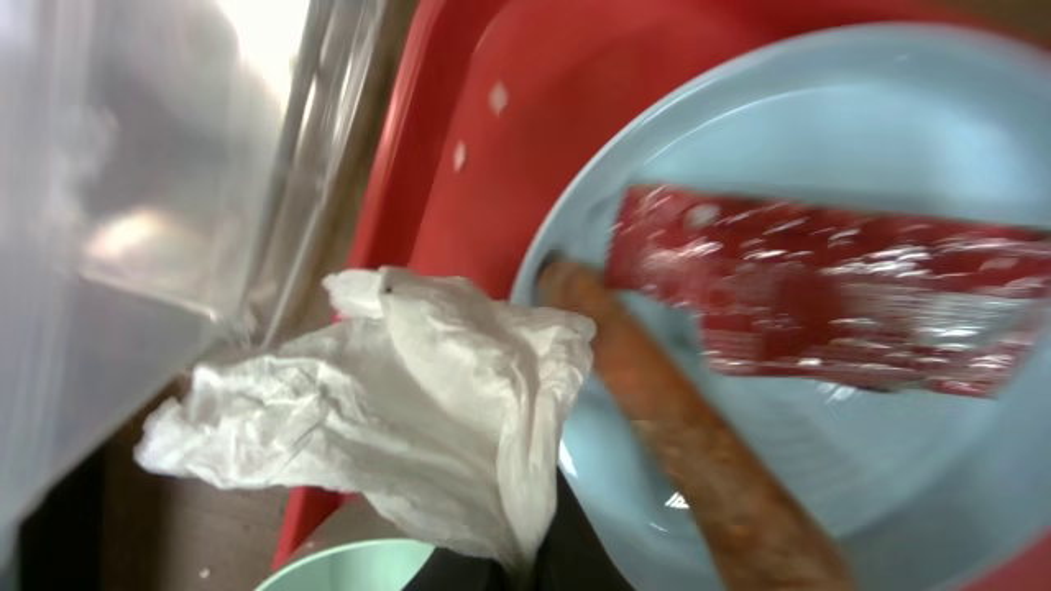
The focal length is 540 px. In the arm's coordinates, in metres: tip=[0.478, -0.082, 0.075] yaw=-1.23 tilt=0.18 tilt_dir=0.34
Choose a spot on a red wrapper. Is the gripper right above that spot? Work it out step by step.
Red wrapper: at (856, 297)
Going straight down, the gripper lands at: (523, 352)
Gap right in the picture ~ 0.091 m
Gap up in the picture ~ 0.020 m
Picture right, in the arm's axes = (cos(yaw), sin(yaw)) = (cos(-1.23), sin(-1.23)) = (0.334, -0.942)
Picture up, in the arm's axes = (-sin(yaw), cos(yaw)) = (0.942, 0.334)
Move = gap right * picture right + gap up * picture up = 0.091 * (0.334, -0.942) + 0.020 * (0.942, 0.334) = (0.049, -0.079) m
Goal = tip + move = (0.478, -0.082) + (0.049, -0.079) = (0.527, -0.161) m
Distance to move = sqrt(0.049**2 + (-0.079)**2) = 0.093 m
Lined up (within 0.02 m)? 0.093 >= 0.02, so no
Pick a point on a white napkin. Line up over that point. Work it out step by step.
White napkin: at (403, 409)
Going straight down, the gripper lands at: (523, 352)
Gap right in the picture ~ -0.019 m
Gap up in the picture ~ 0.018 m (measured parallel to the ground, though from here the point appears below the landing spot)
Picture right, in the arm's axes = (cos(yaw), sin(yaw)) = (cos(-1.23), sin(-1.23)) = (0.334, -0.942)
Picture up, in the arm's axes = (-sin(yaw), cos(yaw)) = (0.942, 0.334)
Move = gap right * picture right + gap up * picture up = -0.019 * (0.334, -0.942) + 0.018 * (0.942, 0.334) = (0.011, 0.024) m
Goal = tip + move = (0.478, -0.082) + (0.011, 0.024) = (0.489, -0.058) m
Distance to move = sqrt(0.011**2 + 0.024**2) = 0.026 m
Lined up to begin with (within 0.02 m)? 0.026 >= 0.02, so no
